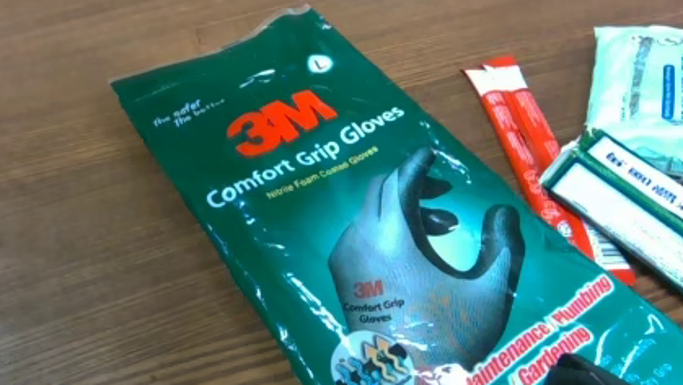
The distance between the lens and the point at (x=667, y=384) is 0.20 meters.
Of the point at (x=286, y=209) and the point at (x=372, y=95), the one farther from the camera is the point at (x=372, y=95).
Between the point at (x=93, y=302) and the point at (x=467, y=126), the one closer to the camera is the point at (x=93, y=302).
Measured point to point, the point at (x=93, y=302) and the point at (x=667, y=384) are 0.23 meters apart.
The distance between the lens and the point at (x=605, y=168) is 0.25 meters.
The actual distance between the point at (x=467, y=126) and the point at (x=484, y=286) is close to 0.11 meters.
